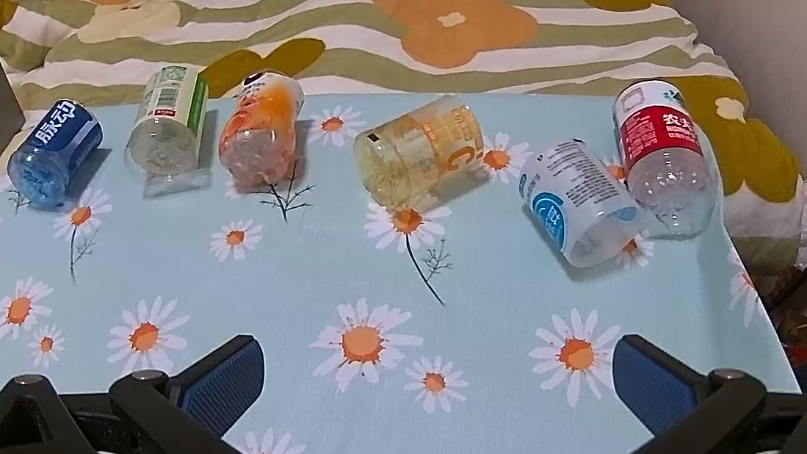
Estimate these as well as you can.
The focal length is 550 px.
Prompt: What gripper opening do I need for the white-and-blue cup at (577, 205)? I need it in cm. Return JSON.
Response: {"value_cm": 5.9}

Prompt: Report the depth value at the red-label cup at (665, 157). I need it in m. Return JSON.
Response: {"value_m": 0.364}

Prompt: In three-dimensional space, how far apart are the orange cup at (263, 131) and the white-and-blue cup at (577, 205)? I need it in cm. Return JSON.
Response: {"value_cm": 23.0}

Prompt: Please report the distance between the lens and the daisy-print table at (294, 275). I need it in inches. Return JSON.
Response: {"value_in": 14.5}

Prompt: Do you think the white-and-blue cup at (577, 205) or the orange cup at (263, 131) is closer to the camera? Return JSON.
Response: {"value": "white-and-blue cup"}

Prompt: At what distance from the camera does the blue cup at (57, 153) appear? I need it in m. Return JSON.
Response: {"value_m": 0.390}

